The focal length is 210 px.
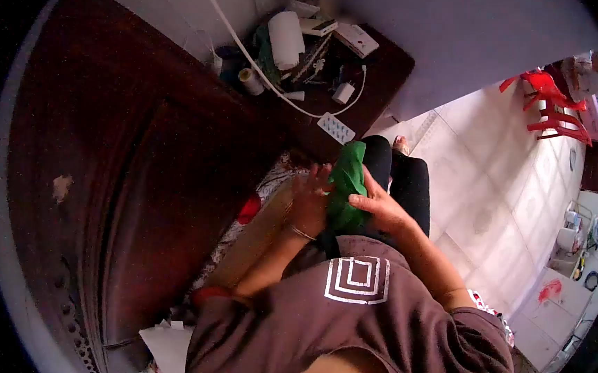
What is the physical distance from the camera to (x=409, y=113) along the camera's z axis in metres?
1.045

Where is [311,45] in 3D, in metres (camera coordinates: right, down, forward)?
(0.023, -0.335, 0.426)

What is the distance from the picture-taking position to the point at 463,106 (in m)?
0.990

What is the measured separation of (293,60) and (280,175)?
306mm

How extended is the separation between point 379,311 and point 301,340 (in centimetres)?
10.1

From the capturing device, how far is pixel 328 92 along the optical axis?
0.543 m

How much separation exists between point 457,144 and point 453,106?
0.796 ft

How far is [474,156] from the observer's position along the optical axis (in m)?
1.044

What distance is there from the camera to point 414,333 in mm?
170

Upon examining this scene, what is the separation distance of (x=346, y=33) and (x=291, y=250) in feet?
1.918

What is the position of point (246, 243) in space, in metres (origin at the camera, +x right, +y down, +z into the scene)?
(-0.161, 0.171, 0.620)

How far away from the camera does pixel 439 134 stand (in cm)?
105.5

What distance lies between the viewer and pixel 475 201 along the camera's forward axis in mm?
1088

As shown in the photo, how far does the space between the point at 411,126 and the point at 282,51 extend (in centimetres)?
92.2

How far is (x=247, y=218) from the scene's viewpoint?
1.983 feet

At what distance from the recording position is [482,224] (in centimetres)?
109.5

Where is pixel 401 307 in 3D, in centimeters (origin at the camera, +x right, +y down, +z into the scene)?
(12.6, 15.2, 21.3)
